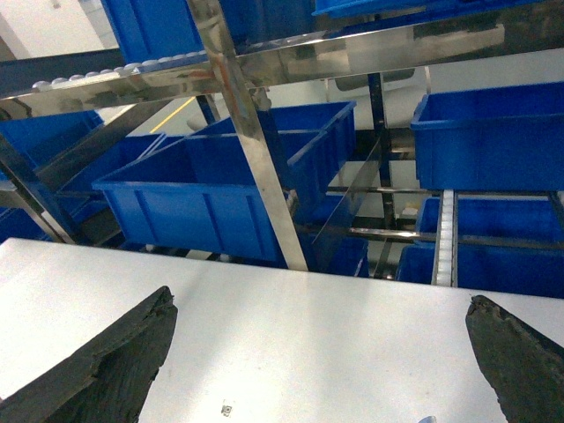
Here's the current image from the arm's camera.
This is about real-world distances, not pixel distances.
Query: The spot at pixel (419, 400) from the spot at pixel (443, 263), distance?
Result: approx. 28.4 cm
Query: Taking 72 cm as the threshold, is the spot at pixel (316, 408) beyond it from the camera? (yes/no)
Result: no
Query: Range to the spot at pixel (164, 233)?
Result: approx. 80.9 cm
Query: What's the camera depth reading for the spot at pixel (27, 392)?
Result: approx. 6.3 cm
Query: Tell me how far into the scene the spot at pixel (456, 214) sits, measured from the camera.
Result: approx. 75.7 cm
Query: Now determine: the spot at pixel (101, 150) or the spot at pixel (419, 400), which is farther from the camera?
Result: the spot at pixel (101, 150)
Query: What's the z-distance of the spot at pixel (443, 263) from the camera?
Result: approx. 62.3 cm
Query: Determine the distance from the spot at pixel (456, 214) to the spot at pixel (101, 150).
Result: approx. 93.8 cm
